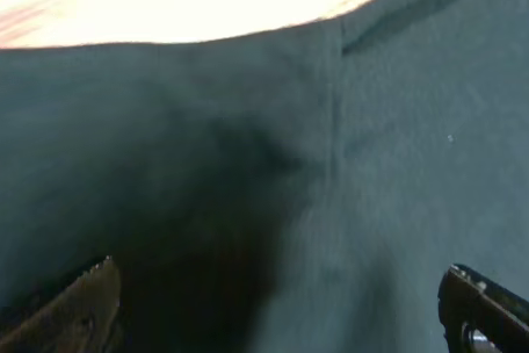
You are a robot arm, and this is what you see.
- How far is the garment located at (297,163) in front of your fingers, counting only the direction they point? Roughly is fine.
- 4 cm forward.
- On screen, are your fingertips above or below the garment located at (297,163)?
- Below.
